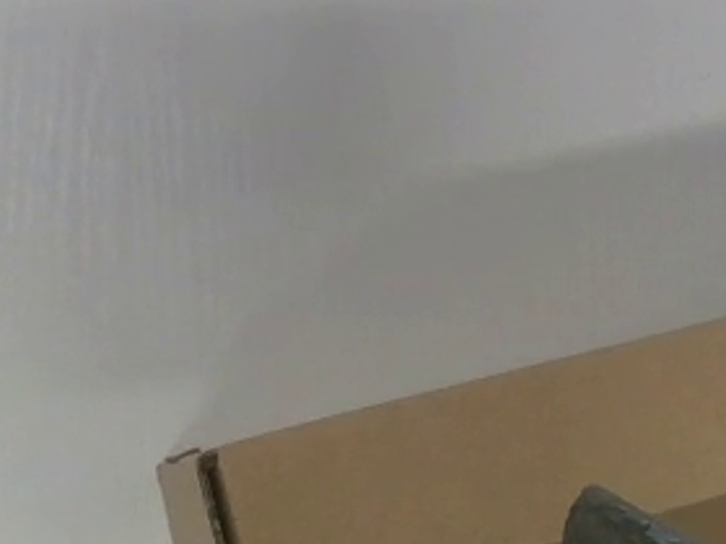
the spot at pixel (255, 345) depth value = 31.5 cm.
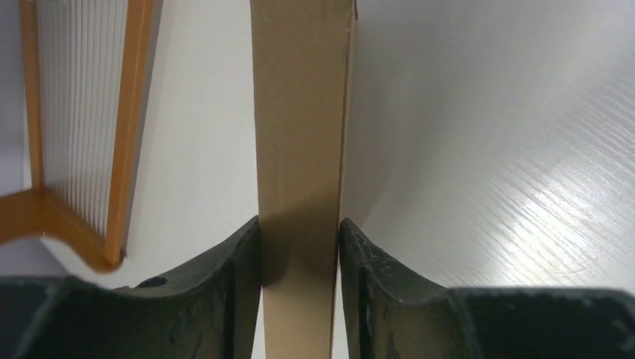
the spot at pixel (485, 219) depth value = 21.3 cm.
